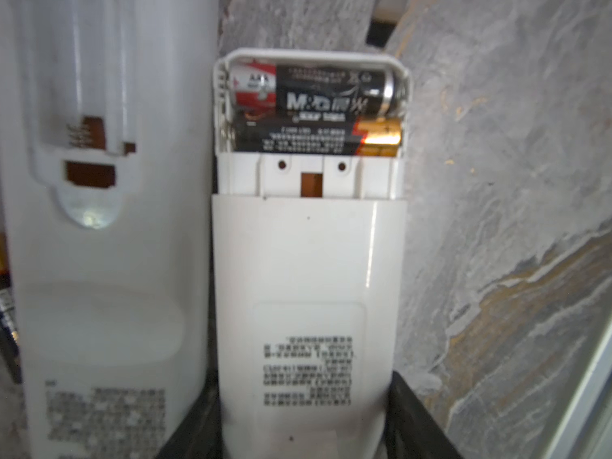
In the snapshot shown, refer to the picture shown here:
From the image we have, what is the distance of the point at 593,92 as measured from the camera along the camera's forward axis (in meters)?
0.09

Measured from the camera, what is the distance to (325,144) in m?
0.07

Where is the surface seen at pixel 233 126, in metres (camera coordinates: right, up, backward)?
(-0.019, 0.025, -0.071)

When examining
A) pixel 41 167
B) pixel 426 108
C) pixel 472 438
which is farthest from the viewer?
pixel 472 438

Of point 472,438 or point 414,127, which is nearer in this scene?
point 414,127

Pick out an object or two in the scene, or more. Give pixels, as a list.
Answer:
- small white remote control (309,279)

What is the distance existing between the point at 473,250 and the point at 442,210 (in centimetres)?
1.8

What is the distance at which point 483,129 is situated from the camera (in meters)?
0.09

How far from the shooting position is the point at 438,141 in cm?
8.6

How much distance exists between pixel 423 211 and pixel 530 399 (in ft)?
0.28

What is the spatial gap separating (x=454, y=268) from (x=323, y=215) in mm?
54

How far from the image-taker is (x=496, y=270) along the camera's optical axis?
0.10 meters

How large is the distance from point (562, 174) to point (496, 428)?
9.1 centimetres

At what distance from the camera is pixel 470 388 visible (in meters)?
0.10

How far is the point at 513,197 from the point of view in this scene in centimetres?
9.1

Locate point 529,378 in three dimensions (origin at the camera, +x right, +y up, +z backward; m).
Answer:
(0.085, -0.053, -0.103)

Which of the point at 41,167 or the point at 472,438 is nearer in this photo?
the point at 41,167

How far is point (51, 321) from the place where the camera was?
6.9 cm
